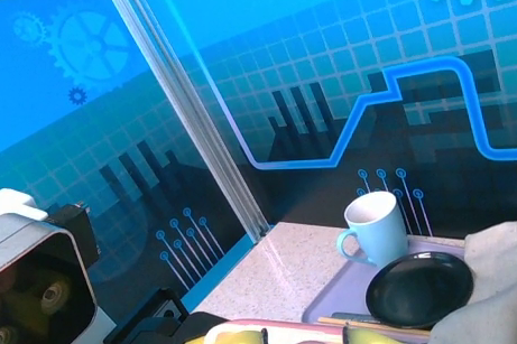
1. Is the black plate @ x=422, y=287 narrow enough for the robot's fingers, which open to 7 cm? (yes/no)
no
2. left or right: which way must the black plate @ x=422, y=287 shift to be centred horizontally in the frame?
left
